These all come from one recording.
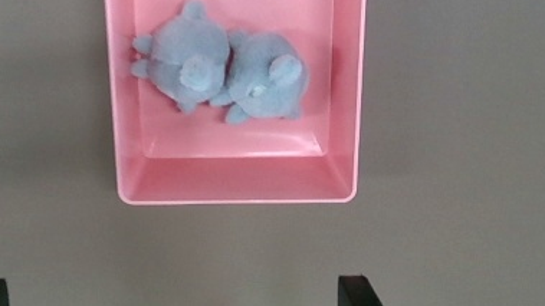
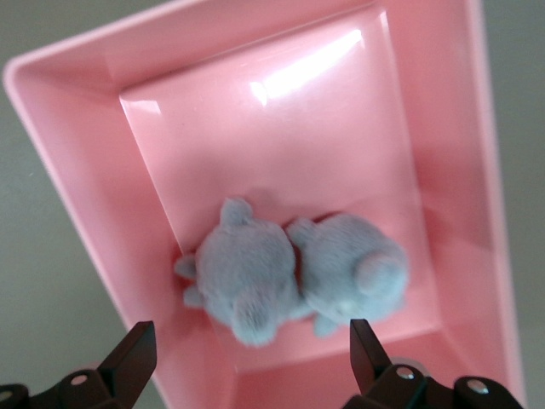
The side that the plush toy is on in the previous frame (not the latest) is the left.
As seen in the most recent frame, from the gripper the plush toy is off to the right.
